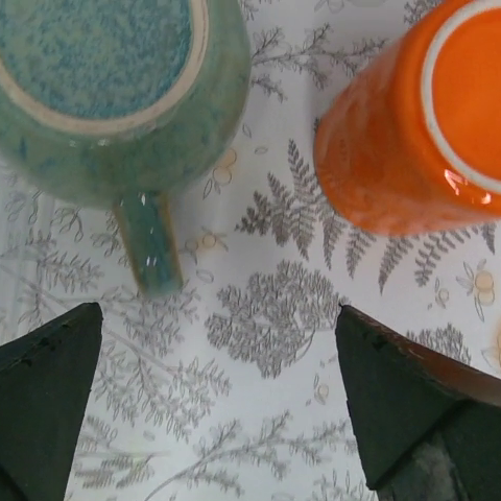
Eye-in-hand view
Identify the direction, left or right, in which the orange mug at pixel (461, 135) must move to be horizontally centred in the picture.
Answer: left
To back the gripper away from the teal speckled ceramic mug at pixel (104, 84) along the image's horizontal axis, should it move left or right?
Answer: right
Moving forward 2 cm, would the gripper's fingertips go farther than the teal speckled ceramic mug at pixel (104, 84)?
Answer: no
